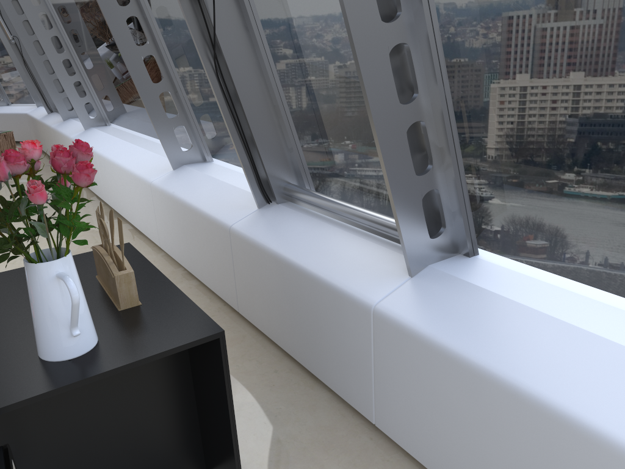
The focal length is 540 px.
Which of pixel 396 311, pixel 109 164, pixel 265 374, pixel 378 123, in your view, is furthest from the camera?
pixel 109 164

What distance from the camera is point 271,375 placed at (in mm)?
2872

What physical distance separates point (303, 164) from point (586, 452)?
7.21ft

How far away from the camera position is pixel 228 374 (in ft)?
5.44

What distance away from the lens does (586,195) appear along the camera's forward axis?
5.70ft

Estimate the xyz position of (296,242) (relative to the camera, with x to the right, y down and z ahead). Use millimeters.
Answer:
(-85, 43, 2830)

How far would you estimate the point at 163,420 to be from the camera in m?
1.95

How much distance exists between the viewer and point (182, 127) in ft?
15.8

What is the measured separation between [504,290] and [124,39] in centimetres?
341

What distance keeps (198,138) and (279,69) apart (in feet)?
5.91

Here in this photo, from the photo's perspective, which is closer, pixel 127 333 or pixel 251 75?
pixel 127 333

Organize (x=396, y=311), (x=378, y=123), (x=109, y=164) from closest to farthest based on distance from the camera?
1. (x=378, y=123)
2. (x=396, y=311)
3. (x=109, y=164)

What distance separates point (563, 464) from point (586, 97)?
1.06 metres

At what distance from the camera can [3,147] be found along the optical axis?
989 centimetres

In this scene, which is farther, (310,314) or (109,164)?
(109,164)

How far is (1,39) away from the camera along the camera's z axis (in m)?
10.4

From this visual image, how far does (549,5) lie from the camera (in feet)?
5.00

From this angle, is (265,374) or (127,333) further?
(265,374)

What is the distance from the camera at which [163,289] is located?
75.4 inches

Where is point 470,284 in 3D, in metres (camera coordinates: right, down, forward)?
(0.61, 0.19, 2.11)

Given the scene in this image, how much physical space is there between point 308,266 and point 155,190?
2.27 metres

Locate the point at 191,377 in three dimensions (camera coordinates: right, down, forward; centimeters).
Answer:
(-44, 52, 197)

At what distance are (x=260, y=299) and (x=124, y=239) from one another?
250 centimetres
